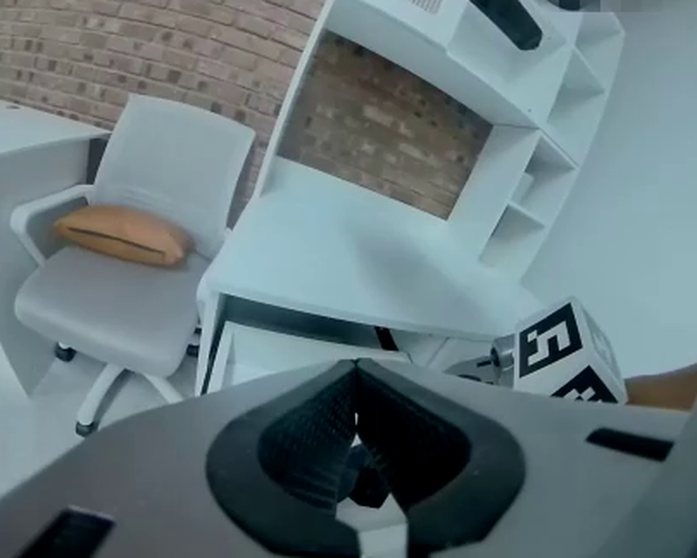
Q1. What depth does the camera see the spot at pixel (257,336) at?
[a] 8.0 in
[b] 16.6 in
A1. b

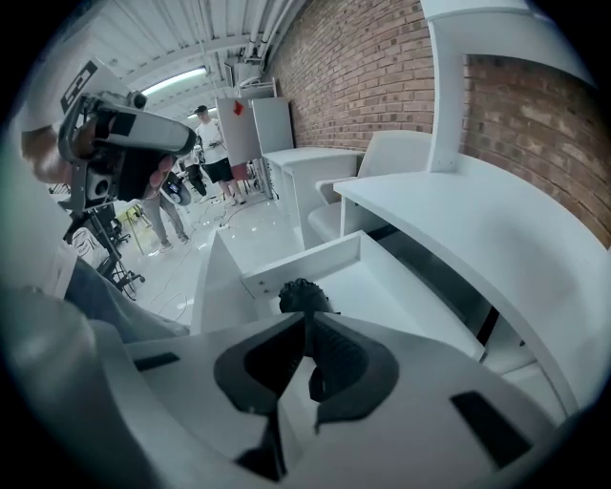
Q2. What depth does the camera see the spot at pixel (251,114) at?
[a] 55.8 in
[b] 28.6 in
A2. a

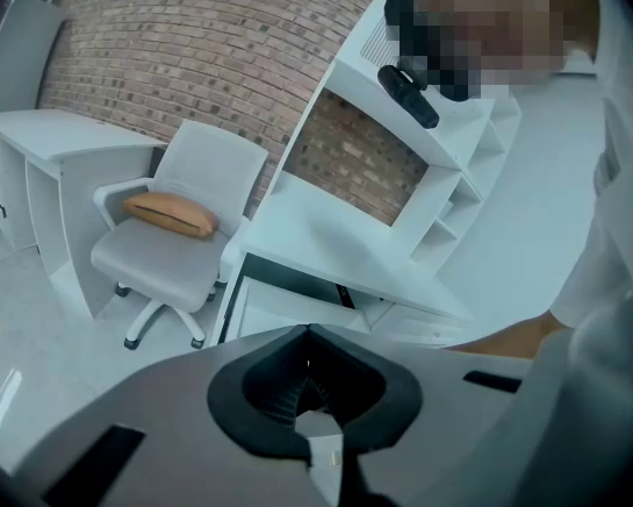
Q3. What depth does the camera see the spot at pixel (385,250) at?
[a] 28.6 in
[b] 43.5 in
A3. a

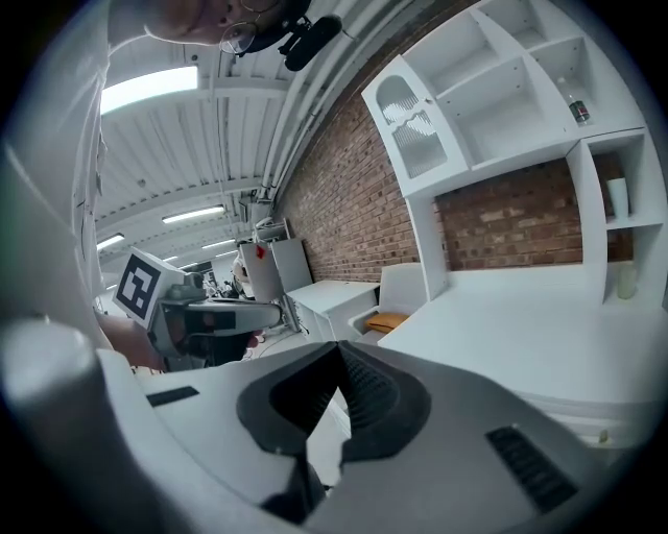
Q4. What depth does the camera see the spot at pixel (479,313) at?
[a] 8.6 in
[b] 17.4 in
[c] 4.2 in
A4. b

